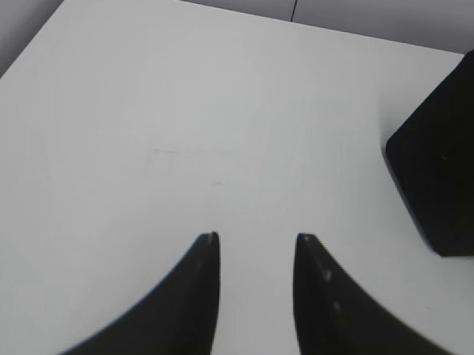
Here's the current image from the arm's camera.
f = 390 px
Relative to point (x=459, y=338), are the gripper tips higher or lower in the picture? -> The gripper tips are higher in the picture.
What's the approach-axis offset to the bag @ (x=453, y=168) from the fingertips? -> That'd be 234 millimetres.
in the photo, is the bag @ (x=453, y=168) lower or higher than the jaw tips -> In the photo, the bag @ (x=453, y=168) appears higher than the jaw tips.
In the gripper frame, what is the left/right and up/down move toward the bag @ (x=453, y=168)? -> It's 180 millimetres to the right and 64 millimetres down.
